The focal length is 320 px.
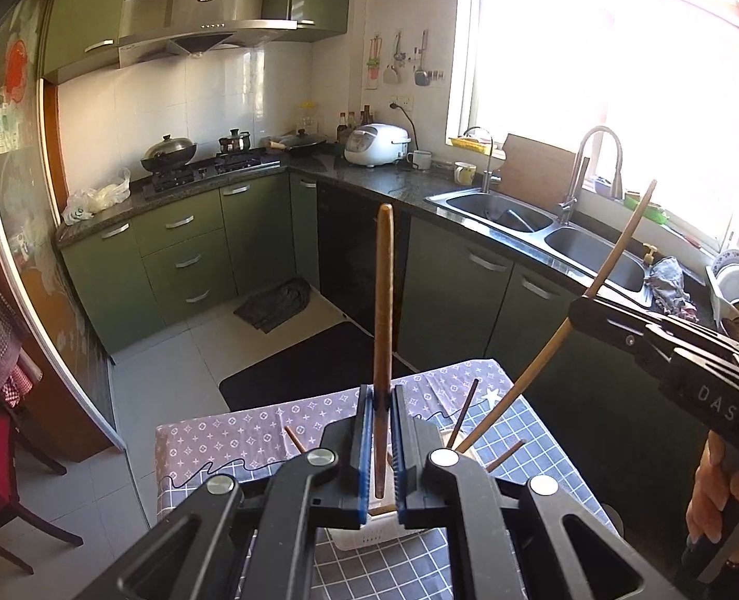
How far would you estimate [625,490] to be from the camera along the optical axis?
65.1 centimetres

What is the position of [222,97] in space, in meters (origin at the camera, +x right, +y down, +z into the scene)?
(-0.918, -1.275, 1.550)

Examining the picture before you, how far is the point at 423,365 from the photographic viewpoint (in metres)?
1.341

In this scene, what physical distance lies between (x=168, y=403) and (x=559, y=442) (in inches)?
64.20

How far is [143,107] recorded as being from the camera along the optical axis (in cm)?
124.6

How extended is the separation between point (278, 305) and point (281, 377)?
55.2 centimetres

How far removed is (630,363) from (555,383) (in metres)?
0.262

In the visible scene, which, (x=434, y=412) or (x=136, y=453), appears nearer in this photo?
(x=434, y=412)

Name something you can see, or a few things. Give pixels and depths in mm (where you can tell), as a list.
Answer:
- dark rag [274,305]: 1838 mm
- lidded wok [168,152]: 1225 mm
- double steel sink [539,227]
- white rice cooker [377,145]: 1418 mm
- dark counter [372,183]: 1250 mm

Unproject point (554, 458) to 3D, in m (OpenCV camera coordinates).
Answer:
(0.284, 0.241, 0.387)

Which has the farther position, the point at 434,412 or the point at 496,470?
the point at 434,412

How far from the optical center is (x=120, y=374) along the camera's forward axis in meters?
1.325

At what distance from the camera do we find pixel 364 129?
4.706 feet

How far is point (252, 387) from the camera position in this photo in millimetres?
1356

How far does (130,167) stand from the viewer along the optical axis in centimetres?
136.7

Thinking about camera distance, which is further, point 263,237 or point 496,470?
point 263,237

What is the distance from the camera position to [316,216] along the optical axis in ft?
5.095

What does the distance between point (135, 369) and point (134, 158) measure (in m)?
1.210
